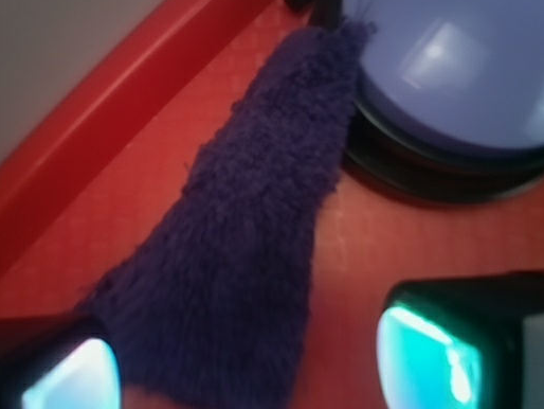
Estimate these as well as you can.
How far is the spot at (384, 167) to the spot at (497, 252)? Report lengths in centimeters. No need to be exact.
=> 5 centimeters
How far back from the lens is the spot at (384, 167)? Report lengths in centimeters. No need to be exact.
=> 10 centimeters
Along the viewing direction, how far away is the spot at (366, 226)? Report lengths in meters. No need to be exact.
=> 0.11 meters
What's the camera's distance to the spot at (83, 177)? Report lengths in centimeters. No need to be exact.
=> 11 centimeters
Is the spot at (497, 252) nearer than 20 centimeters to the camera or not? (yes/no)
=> Yes
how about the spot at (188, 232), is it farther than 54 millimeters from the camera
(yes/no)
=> Yes
